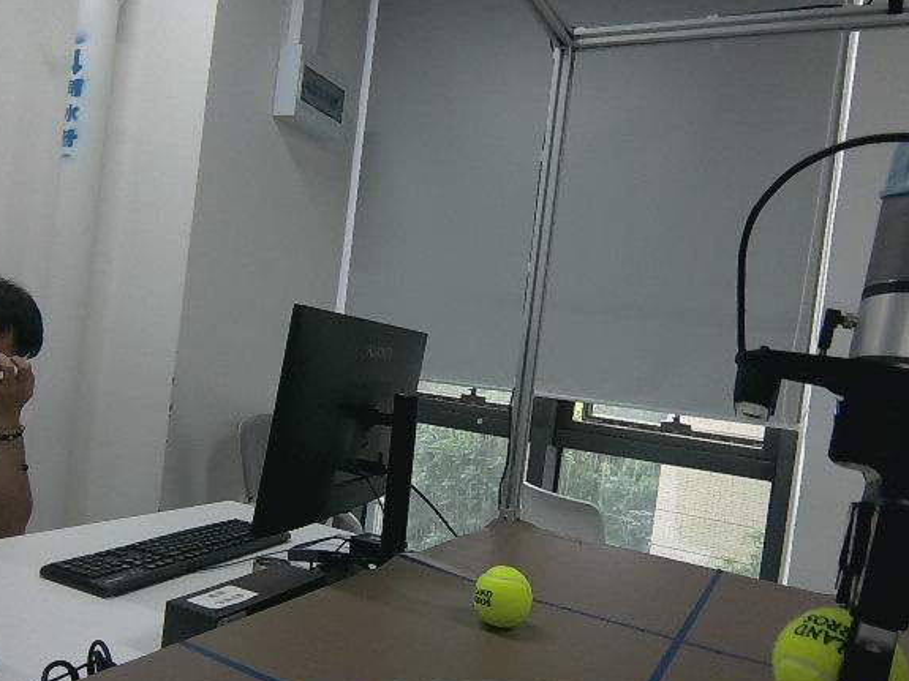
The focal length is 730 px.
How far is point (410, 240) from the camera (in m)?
2.855
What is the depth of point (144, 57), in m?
2.304
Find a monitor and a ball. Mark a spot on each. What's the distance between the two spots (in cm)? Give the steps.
Monitor: at (347, 367), depth ≈ 111.3 cm
Ball: at (505, 596), depth ≈ 83.3 cm
Gap in the image plane ≈ 34.5 cm
Depth gap = 111.3 − 83.3 = 28.0 cm
Straight-line distance = √(gap in the image plane² + depth gap²) = √(34.5² + 28.0²) = 44.4 cm
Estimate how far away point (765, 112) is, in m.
2.337
